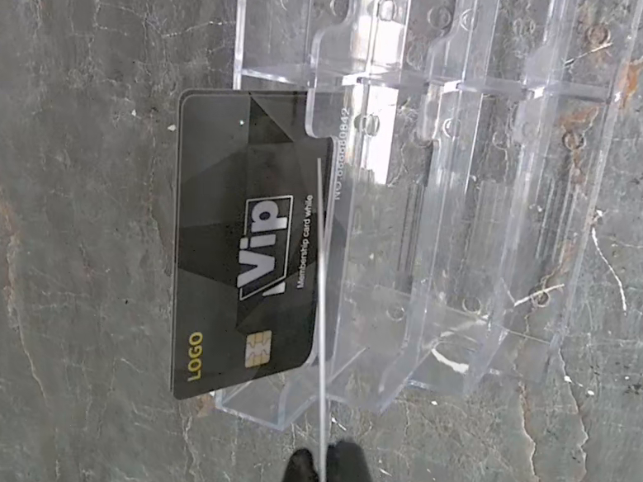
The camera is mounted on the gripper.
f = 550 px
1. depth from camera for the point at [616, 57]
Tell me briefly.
7.5 in, roughly.
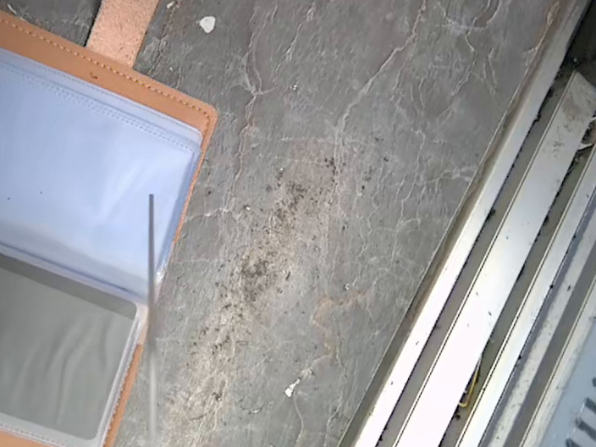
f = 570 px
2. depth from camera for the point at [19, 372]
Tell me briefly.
8.0 in, roughly.
